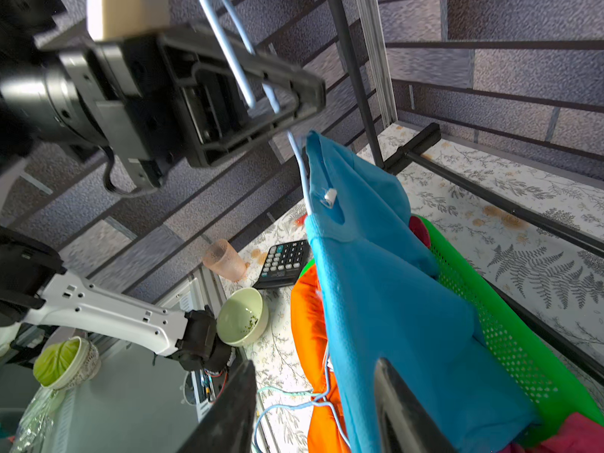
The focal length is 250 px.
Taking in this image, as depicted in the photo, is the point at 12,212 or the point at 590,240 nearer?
the point at 590,240

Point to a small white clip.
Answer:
(328,197)

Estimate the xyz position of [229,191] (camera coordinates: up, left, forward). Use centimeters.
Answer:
(9.3, 20.2, 72.7)

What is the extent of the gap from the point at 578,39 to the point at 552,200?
24.6cm

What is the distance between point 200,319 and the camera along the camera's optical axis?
0.490m

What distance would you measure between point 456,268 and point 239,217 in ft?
1.941

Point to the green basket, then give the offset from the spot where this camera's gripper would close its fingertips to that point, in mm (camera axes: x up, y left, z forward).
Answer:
(515,353), offset (-97, -262, 209)

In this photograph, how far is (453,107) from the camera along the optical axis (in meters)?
0.646

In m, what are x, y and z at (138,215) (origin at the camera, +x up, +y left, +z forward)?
(0.025, 0.402, 0.644)

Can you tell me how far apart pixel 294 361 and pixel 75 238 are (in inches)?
22.21

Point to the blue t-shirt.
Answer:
(398, 314)

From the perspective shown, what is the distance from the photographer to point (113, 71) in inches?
4.56

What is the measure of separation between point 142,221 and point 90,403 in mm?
445

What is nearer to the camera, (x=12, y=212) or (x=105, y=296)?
(x=105, y=296)

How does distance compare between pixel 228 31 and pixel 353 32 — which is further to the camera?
pixel 353 32

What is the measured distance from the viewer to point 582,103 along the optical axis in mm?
424

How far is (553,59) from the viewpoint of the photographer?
0.424 meters

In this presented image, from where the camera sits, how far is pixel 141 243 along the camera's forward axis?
68.1cm

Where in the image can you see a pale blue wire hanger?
[228, 51]

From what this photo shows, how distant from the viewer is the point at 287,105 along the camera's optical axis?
147 millimetres

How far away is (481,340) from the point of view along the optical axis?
0.346 metres
